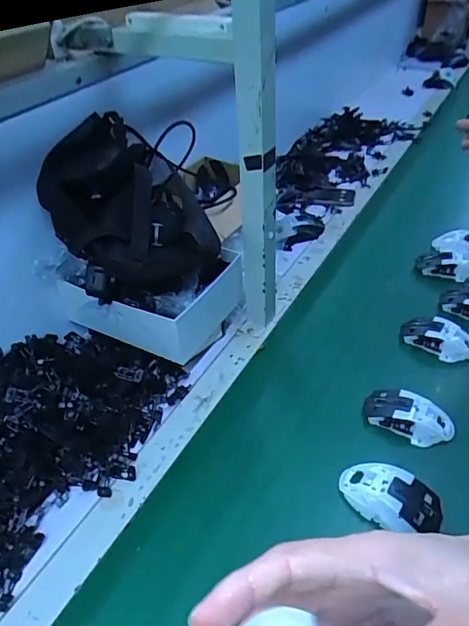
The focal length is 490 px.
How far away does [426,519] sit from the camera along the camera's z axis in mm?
548

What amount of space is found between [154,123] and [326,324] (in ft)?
1.673

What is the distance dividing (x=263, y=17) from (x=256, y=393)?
49.6 cm

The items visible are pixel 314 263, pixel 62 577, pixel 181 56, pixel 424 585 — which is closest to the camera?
pixel 424 585

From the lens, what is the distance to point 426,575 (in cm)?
18.4

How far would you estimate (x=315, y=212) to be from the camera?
1.094 m

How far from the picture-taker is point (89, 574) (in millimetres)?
537

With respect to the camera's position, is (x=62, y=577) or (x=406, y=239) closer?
(x=62, y=577)

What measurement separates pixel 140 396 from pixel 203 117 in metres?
0.491

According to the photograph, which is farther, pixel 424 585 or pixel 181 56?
pixel 181 56

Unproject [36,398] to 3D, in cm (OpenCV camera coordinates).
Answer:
(-25.8, 11.1, 63.8)

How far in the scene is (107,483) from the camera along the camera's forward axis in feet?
2.040

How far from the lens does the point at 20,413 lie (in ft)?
2.060

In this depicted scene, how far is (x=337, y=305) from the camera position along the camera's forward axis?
93.1 cm

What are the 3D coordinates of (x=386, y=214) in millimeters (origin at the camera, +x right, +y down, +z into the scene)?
(356, -229, 1145)

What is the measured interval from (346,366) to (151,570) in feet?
1.477

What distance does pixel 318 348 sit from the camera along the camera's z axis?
2.791 ft

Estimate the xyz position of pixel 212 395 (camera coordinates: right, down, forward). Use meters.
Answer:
(-0.033, 0.122, 0.727)

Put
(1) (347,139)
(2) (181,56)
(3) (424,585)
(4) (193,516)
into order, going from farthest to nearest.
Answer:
(1) (347,139) > (2) (181,56) > (4) (193,516) > (3) (424,585)

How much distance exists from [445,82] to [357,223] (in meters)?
0.908

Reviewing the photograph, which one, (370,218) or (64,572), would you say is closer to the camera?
(64,572)

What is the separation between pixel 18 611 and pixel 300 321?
0.586 metres

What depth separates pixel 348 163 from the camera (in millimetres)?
1295
